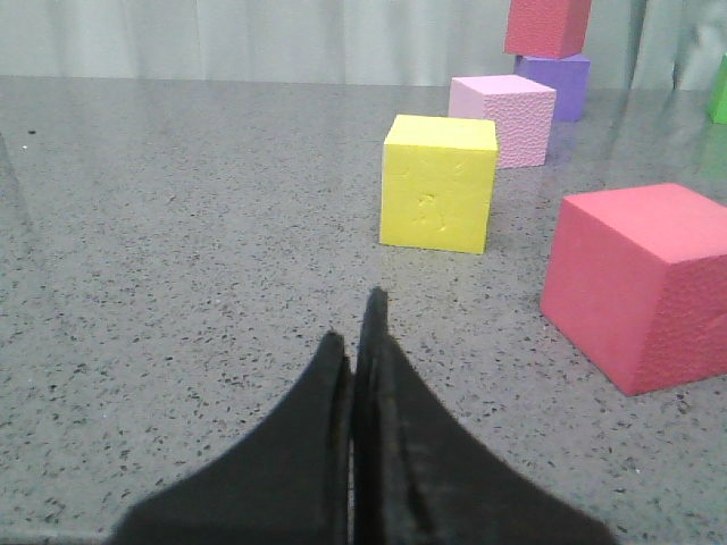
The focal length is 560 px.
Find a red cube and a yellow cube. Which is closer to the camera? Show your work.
Red cube: pixel (546, 28), depth ≈ 54.7 cm
Yellow cube: pixel (440, 159), depth ≈ 29.6 cm
Compare the depths: 29.6 < 54.7
Answer: yellow cube
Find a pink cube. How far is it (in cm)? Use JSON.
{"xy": [634, 292], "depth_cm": 20.7}
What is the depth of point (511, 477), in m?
0.070
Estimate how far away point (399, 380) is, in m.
0.097
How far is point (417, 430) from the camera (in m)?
0.080
